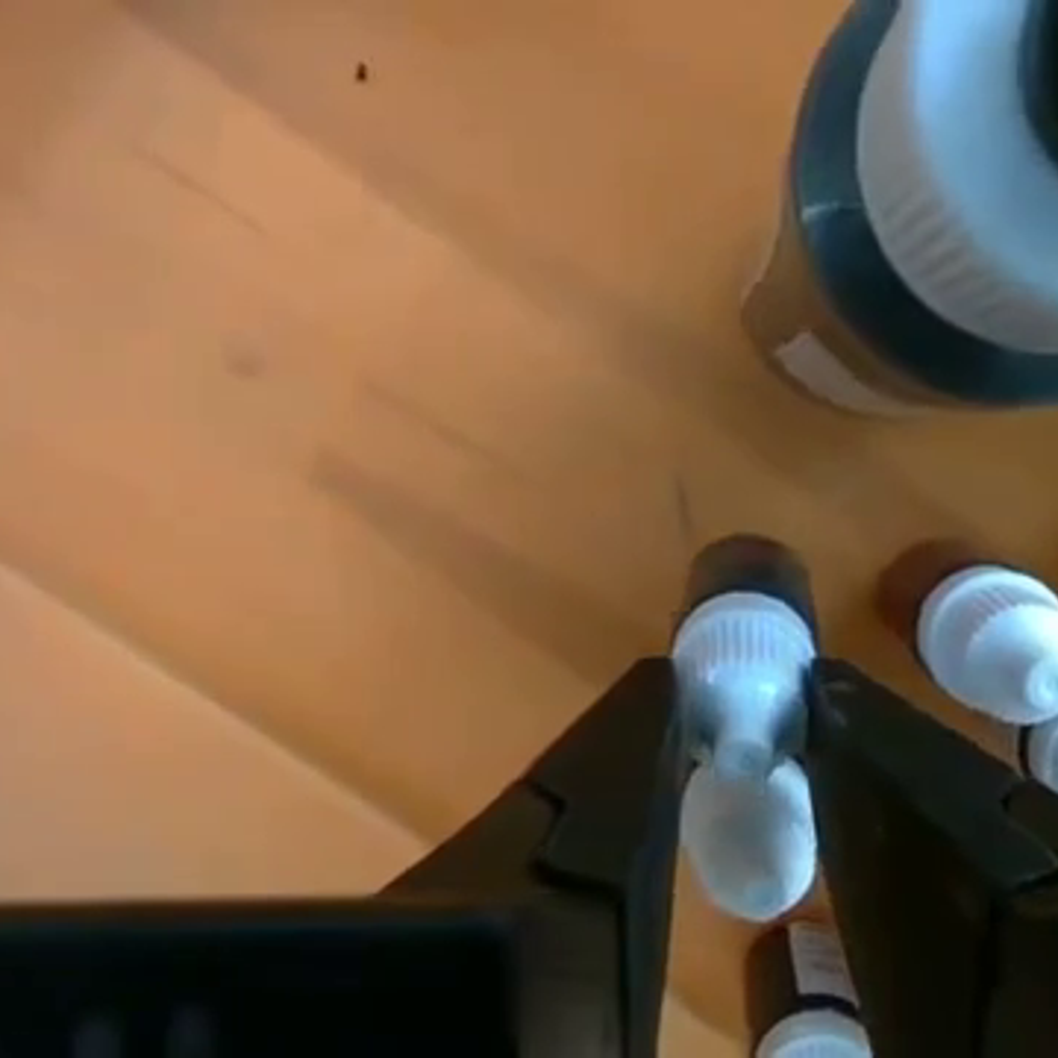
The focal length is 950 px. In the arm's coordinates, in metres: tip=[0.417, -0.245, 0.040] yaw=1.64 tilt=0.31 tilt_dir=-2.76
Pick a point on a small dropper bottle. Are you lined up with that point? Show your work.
Small dropper bottle: at (739, 653)
Spot straight below the gripper: (751, 690)
Error right in the picture ≈ -0.001 m
Error up in the picture ≈ 0.005 m
Picture right, in the arm's axes = (cos(yaw), sin(yaw)) = (cos(1.64), sin(1.64)) = (-0.069, 0.998)
Picture up, in the arm's axes = (-sin(yaw), cos(yaw)) = (-0.998, -0.069)
Move = error right × picture right + error up × picture up = -0.001 × (-0.069, 0.998) + 0.005 × (-0.998, -0.069) = (-0.005, -0.001) m
Goal = tip + move = (0.417, -0.245) + (-0.005, -0.001) = (0.412, -0.246) m
Distance to move = √((-0.005)² + (-0.001)²) = 0.005 m
Lined up (within 0.02 m)? 0.005 < 0.02, so yes
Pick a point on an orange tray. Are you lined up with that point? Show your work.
Orange tray: at (83, 351)
Spot straight below the gripper: (751, 690)
Error right in the picture ≈ -0.106 m
Error up in the picture ≈ 0.043 m
Picture right, in the arm's axes = (cos(yaw), sin(yaw)) = (cos(1.64), sin(1.64)) = (-0.069, 0.998)
Picture up, in the arm's axes = (-sin(yaw), cos(yaw)) = (-0.998, -0.069)
Move = error right × picture right + error up × picture up = -0.106 × (-0.069, 0.998) + 0.043 × (-0.998, -0.069) = (-0.036, -0.109) m
Goal = tip + move = (0.417, -0.245) + (-0.036, -0.109) = (0.381, -0.354) m
Distance to move = √((-0.036)² + (-0.109)²) = 0.115 m
Lined up (within 0.02 m)? 0.115 ≥ 0.02, so no
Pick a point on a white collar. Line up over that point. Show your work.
White collar: at (997, 233)
Spot straight below the gripper: (751, 690)
Error right in the picture ≈ 0.014 m
Error up in the picture ≈ 0.039 m
Picture right, in the arm's axes = (cos(yaw), sin(yaw)) = (cos(1.64), sin(1.64)) = (-0.069, 0.998)
Picture up, in the arm's axes = (-sin(yaw), cos(yaw)) = (-0.998, -0.069)
Move = error right × picture right + error up × picture up = 0.014 × (-0.069, 0.998) + 0.039 × (-0.998, -0.069) = (-0.040, 0.011) m
Goal = tip + move = (0.417, -0.245) + (-0.040, 0.011) = (0.377, -0.234) m
Distance to move = √((-0.040)² + 0.011²) = 0.041 m
Lined up before the move (within 0.02 m)? 0.041 ≥ 0.02, so no
